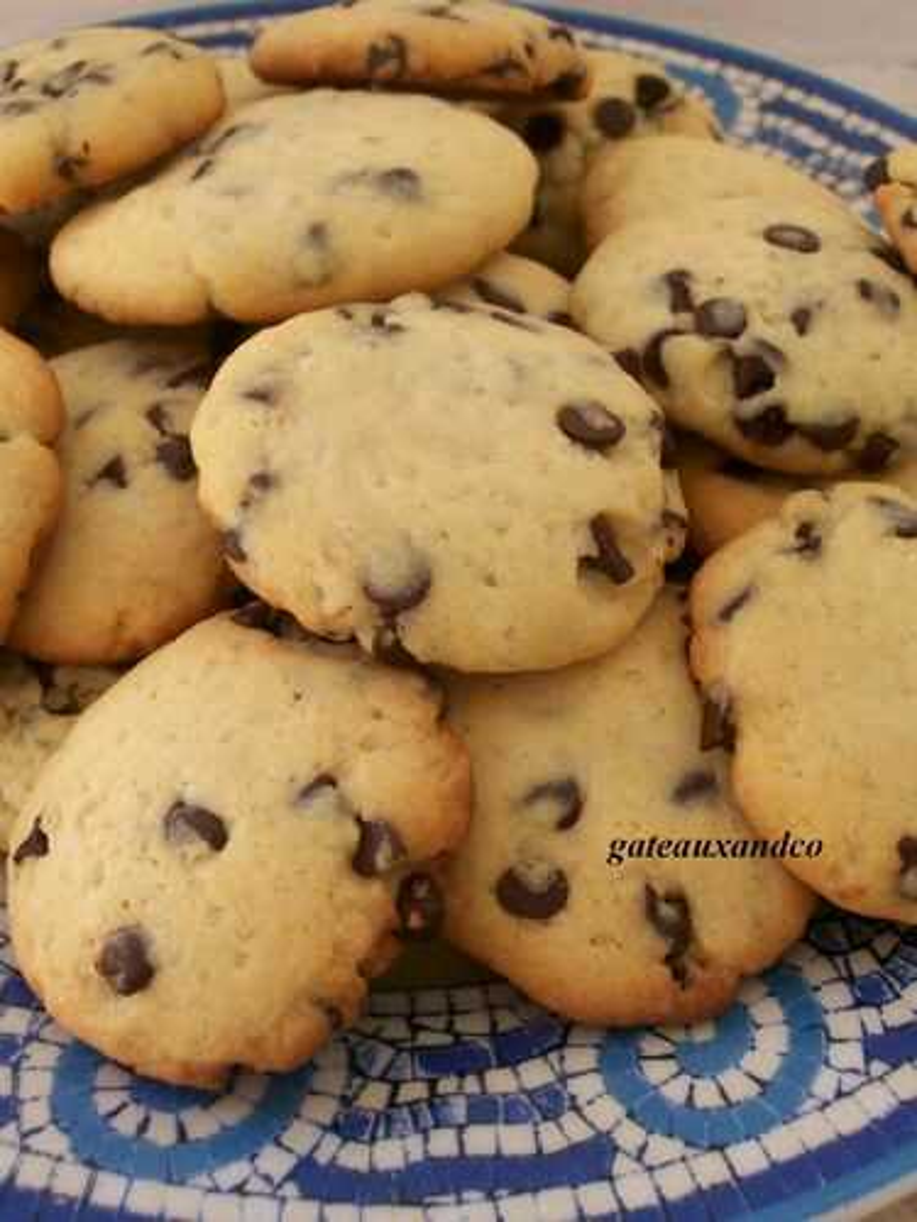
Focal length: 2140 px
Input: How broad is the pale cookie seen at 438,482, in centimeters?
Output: 6.4 centimeters.
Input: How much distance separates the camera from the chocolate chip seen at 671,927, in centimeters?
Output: 28.2 centimeters.
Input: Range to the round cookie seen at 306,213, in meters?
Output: 0.306 meters.
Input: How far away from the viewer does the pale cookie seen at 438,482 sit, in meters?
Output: 0.282 meters.
